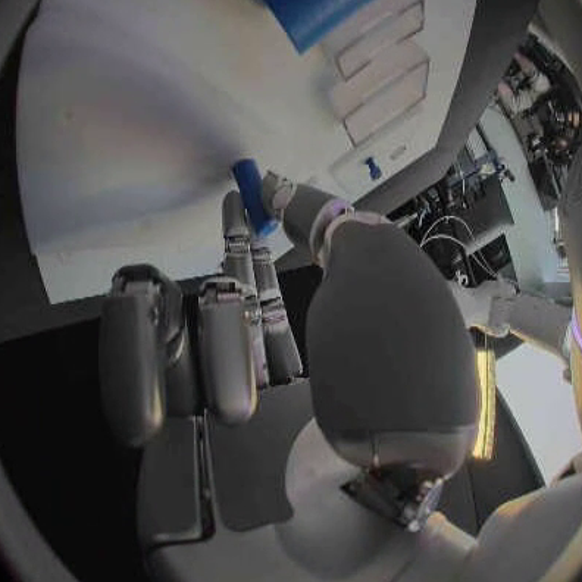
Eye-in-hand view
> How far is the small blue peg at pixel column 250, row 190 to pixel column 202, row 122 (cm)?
roughly 4.3 centimetres
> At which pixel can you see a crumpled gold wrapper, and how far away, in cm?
No crumpled gold wrapper in view, so I can't say.
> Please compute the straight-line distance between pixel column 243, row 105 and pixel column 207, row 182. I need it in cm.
roughly 5.4 centimetres
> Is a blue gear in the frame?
no
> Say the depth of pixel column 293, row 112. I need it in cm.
roughly 10.3 centimetres
